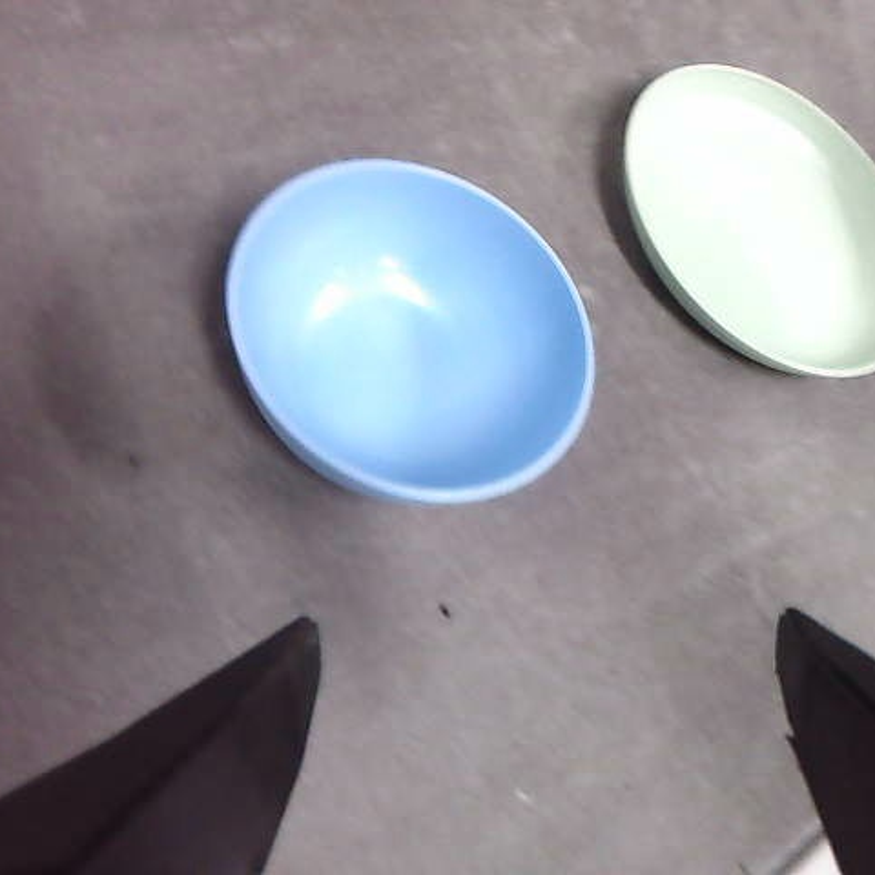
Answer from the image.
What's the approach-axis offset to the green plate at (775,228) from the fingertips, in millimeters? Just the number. 401
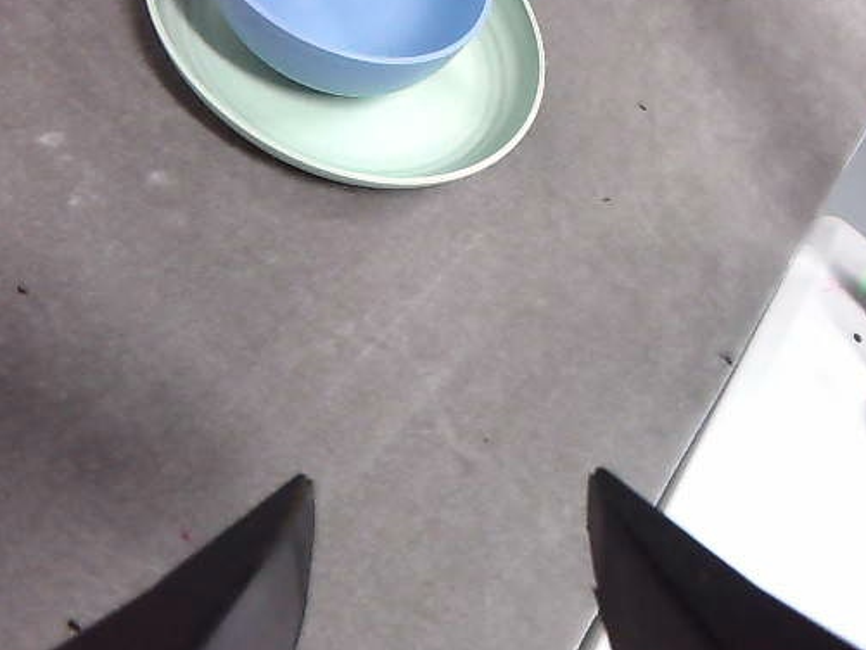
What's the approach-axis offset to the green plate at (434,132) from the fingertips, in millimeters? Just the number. 304
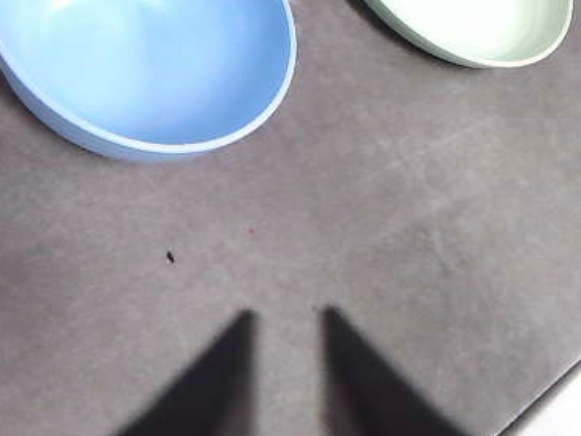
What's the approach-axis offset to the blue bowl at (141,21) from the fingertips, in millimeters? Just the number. 253
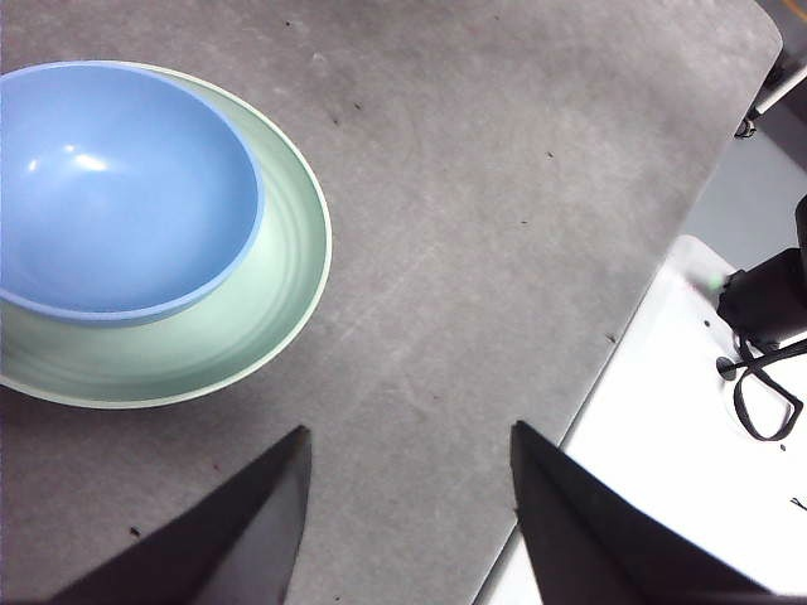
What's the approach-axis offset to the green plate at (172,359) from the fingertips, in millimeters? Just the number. 141
